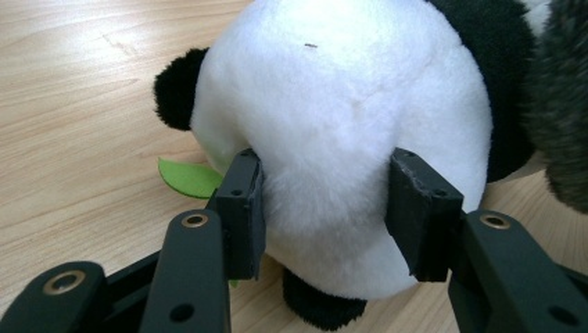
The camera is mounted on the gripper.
Query: The green leaf @ <185, 175>: more than 10cm from the lens or not?
[A] No [B] Yes
Result: B
Query: Along the viewing direction, how far away is the panda @ <333, 104>?
[A] 15.6cm [B] 4.6cm [C] 10.4cm [D] 6.9cm
Result: C
Query: Which is the more distant of the point at <433, 153> and the point at <196, 22>?
[A] the point at <433, 153> [B] the point at <196, 22>
Result: B
Query: depth from camera for the point at <412, 52>
[A] 4.5cm [B] 7.1cm [C] 2.9cm [D] 11.0cm
Result: D
Query: please estimate depth for the point at <362, 271>
[A] 11.6cm [B] 4.0cm [C] 6.8cm [D] 19.7cm
Result: A
Query: What's the distance between the green leaf @ <185, 175> and the panda @ <333, 104>?
[A] 3.6cm [B] 2.1cm [C] 10.1cm [D] 6.0cm
Result: C
